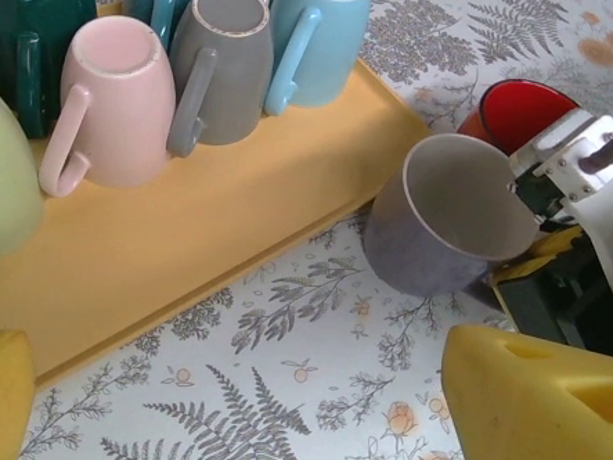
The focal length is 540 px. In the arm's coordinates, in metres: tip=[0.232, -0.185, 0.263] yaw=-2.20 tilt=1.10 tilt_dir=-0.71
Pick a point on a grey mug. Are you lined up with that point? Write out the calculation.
Grey mug: at (220, 50)
Going straight down, the gripper lands: below the picture
Offset right in the picture ≈ 0.013 m
Offset up in the picture ≈ 0.234 m
Picture right, in the arm's axes = (cos(yaw), sin(yaw)) = (cos(-2.20), sin(-2.20)) = (-0.589, -0.808)
Picture up, in the arm's axes = (-sin(yaw), cos(yaw)) = (0.808, -0.589)
Move = offset right × picture right + offset up × picture up = 0.013 × (-0.589, -0.808) + 0.234 × (0.808, -0.589) = (0.181, -0.148) m
Goal = tip + move = (0.232, -0.185) + (0.181, -0.148) = (0.413, -0.333) m
Length of the move = √(0.181² + (-0.148)²) = 0.234 m
Lined up (within 0.02 m)? 0.234 ≥ 0.02, so no
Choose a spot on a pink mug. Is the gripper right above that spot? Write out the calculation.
Pink mug: at (116, 90)
Going straight down, the gripper lands: below the picture
Offset right in the picture ≈ -0.049 m
Offset up in the picture ≈ 0.191 m
Picture right, in the arm's axes = (cos(yaw), sin(yaw)) = (cos(-2.20), sin(-2.20)) = (-0.589, -0.808)
Picture up, in the arm's axes = (-sin(yaw), cos(yaw)) = (0.808, -0.589)
Move = offset right × picture right + offset up × picture up = -0.049 × (-0.589, -0.808) + 0.191 × (0.808, -0.589) = (0.183, -0.073) m
Goal = tip + move = (0.232, -0.185) + (0.183, -0.073) = (0.415, -0.258) m
Length of the move = √(0.183² + (-0.073)²) = 0.197 m
Lined up (within 0.02 m)? 0.197 ≥ 0.02, so no
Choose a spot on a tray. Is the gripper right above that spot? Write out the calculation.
Tray: at (116, 261)
Going straight down, the gripper lands: below the picture
Offset right in the picture ≈ -0.044 m
Offset up in the picture ≈ 0.128 m
Picture right, in the arm's axes = (cos(yaw), sin(yaw)) = (cos(-2.20), sin(-2.20)) = (-0.589, -0.808)
Picture up, in the arm's axes = (-sin(yaw), cos(yaw)) = (0.808, -0.589)
Move = offset right × picture right + offset up × picture up = -0.044 × (-0.589, -0.808) + 0.128 × (0.808, -0.589) = (0.129, -0.040) m
Goal = tip + move = (0.232, -0.185) + (0.129, -0.040) = (0.361, -0.225) m
Length of the move = √(0.129² + (-0.040)²) = 0.135 m
Lined up (within 0.02 m)? 0.135 ≥ 0.02, so no
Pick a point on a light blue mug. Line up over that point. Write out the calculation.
Light blue mug: at (323, 0)
Going straight down, the gripper lands: below the picture
Offset right in the picture ≈ 0.083 m
Offset up in the picture ≈ 0.283 m
Picture right, in the arm's axes = (cos(yaw), sin(yaw)) = (cos(-2.20), sin(-2.20)) = (-0.589, -0.808)
Picture up, in the arm's axes = (-sin(yaw), cos(yaw)) = (0.808, -0.589)
Move = offset right × picture right + offset up × picture up = 0.083 × (-0.589, -0.808) + 0.283 × (0.808, -0.589) = (0.180, -0.234) m
Goal = tip + move = (0.232, -0.185) + (0.180, -0.234) = (0.412, -0.419) m
Length of the move = √(0.180² + (-0.234)²) = 0.295 m
Already lined up (within 0.02 m)? 0.295 ≥ 0.02, so no
